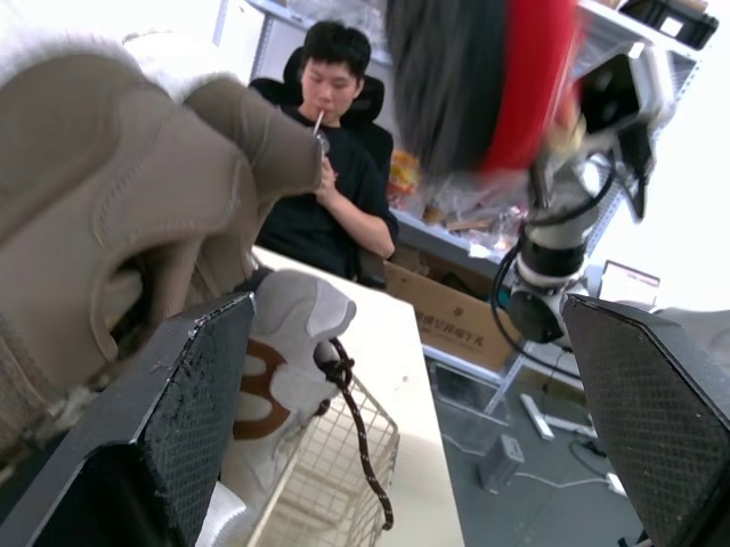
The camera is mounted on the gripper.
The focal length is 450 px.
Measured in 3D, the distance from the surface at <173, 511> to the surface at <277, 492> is 19.4 centimeters.
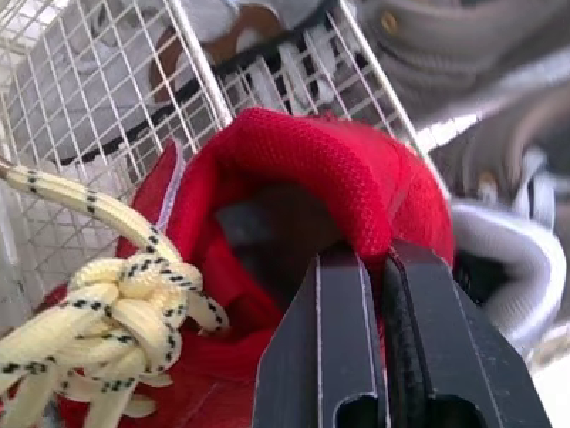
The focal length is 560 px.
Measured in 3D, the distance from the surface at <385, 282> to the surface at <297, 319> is 1.9 centimeters.
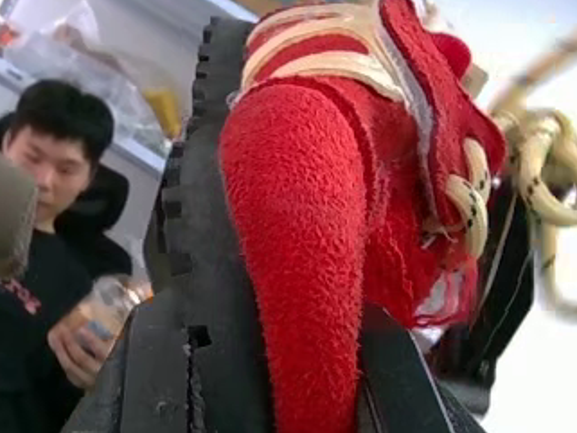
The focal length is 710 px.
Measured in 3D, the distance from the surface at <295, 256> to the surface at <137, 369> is 2.0 centimeters.
